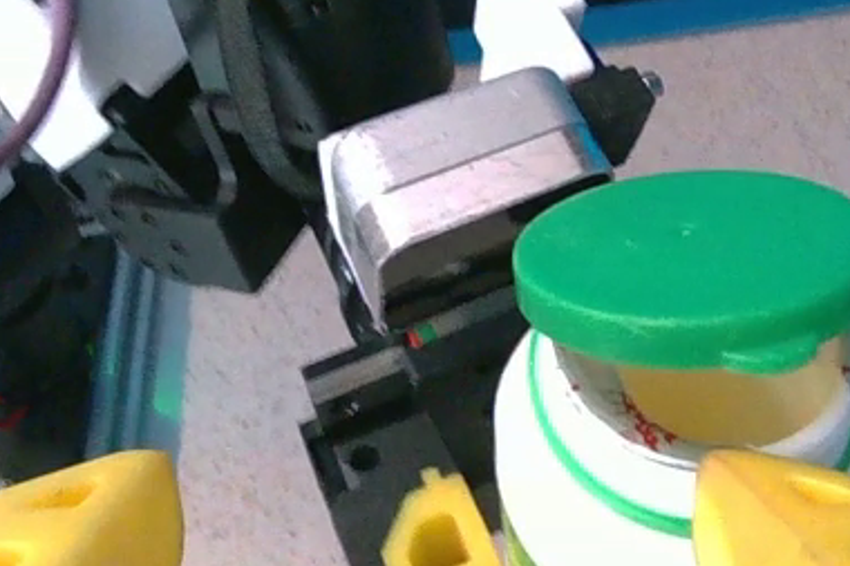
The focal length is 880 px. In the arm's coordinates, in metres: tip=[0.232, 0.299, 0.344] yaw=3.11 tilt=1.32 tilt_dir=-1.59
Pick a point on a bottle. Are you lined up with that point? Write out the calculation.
Bottle: pixel (625, 517)
Where the gripper would land if lowered straight down: below the picture
Offset right in the picture ≈ 0.021 m
Offset up in the picture ≈ 0.002 m
Picture right, in the arm's axes = (cos(yaw), sin(yaw)) = (cos(3.11), sin(3.11)) = (-1.000, 0.032)
Picture up, in the arm's axes = (-sin(yaw), cos(yaw)) = (-0.032, -1.000)
Move = offset right · picture right + offset up · picture up = 0.021 · (-1.000, 0.032) + 0.002 · (-0.032, -1.000) = (-0.021, -0.001) m
Goal = tip + move = (0.232, 0.299) + (-0.021, -0.001) = (0.211, 0.298) m
Distance to move = √((-0.021)² + (-0.001)²) = 0.021 m
Lined up (within 0.02 m)? 0.021 ≥ 0.02, so no
